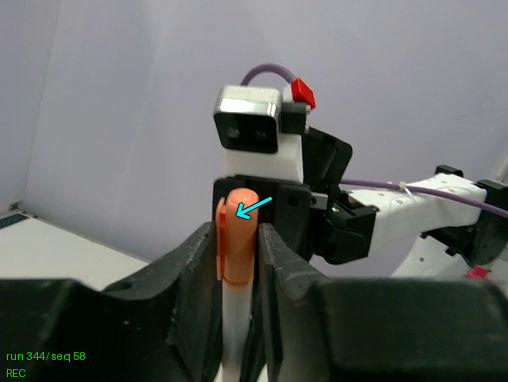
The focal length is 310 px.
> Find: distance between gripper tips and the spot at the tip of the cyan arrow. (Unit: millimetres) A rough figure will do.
16 mm
